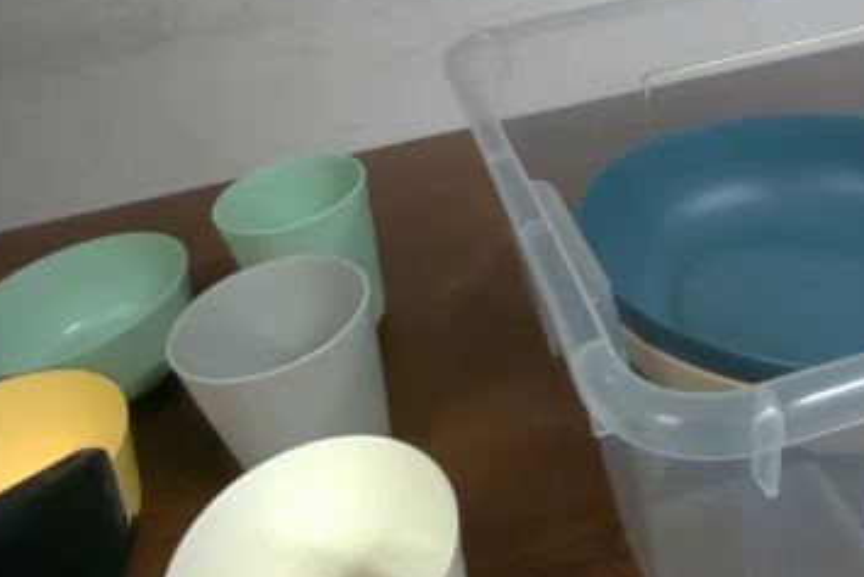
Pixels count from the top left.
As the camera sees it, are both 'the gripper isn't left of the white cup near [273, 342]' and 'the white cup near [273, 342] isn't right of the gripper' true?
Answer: Yes.
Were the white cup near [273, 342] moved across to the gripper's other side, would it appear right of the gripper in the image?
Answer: Yes.
